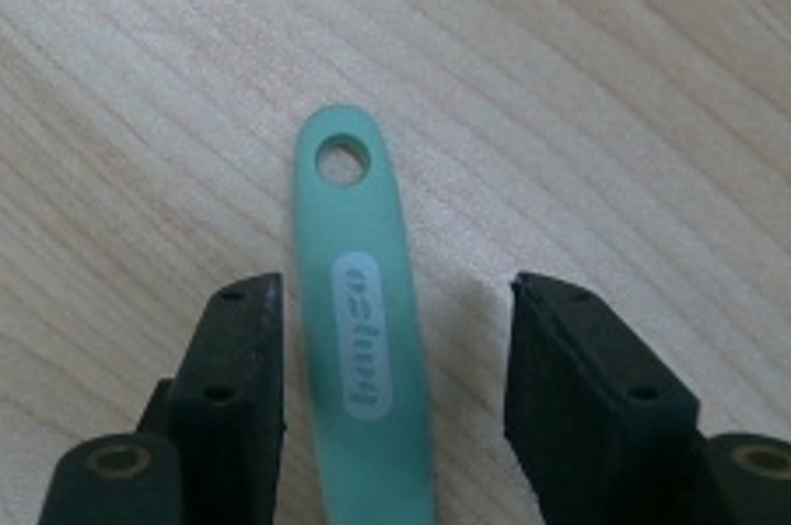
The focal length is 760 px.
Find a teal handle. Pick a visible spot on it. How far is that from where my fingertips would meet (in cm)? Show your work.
Where the fingertips would meet: at (394, 330), depth ≈ 11.2 cm
Teal handle: at (358, 309), depth ≈ 11.4 cm
Ahead = object depth - fingertip depth = 11.4 - 11.2 = 0.2 cm
Right of the fingertips ≈ -0.5 cm
Down from the fingertips ≈ -0.3 cm
Total distance = √(ahead² + right² + down²) = √(0.2² + (-0.5)² + (-0.3)²) = 0.6 cm
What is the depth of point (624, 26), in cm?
12.1
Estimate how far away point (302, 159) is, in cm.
11.6
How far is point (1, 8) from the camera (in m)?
0.12
